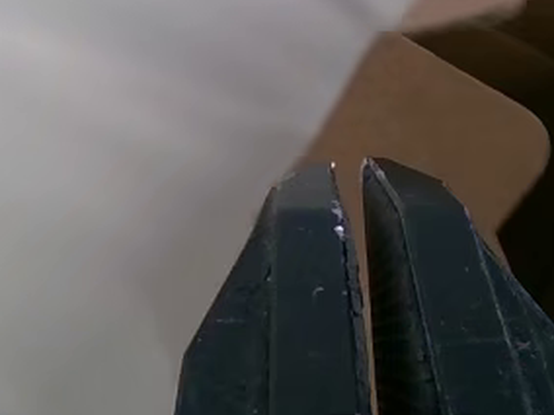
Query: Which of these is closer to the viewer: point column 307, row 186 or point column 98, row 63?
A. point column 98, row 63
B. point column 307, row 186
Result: B
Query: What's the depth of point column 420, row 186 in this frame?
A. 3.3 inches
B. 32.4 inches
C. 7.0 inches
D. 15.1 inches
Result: A
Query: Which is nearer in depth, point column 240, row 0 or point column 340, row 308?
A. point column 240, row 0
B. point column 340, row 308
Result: B
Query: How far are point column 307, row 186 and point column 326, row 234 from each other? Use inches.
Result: 0.4 inches
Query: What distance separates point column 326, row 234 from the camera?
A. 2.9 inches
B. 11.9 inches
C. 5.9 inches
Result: A
